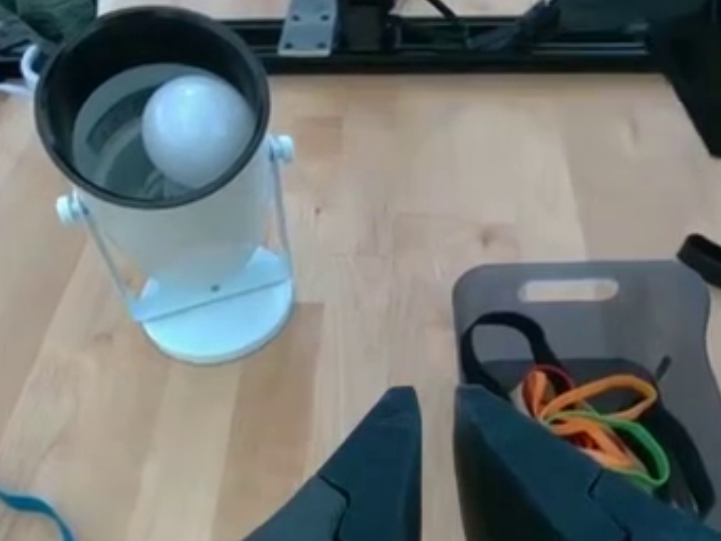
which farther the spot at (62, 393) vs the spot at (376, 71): The spot at (376, 71)
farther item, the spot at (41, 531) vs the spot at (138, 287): The spot at (138, 287)
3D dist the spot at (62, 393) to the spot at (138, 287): 9.2 centimeters
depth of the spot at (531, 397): 37.5 centimeters
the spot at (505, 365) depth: 41.6 centimeters
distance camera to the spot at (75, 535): 37.0 centimeters
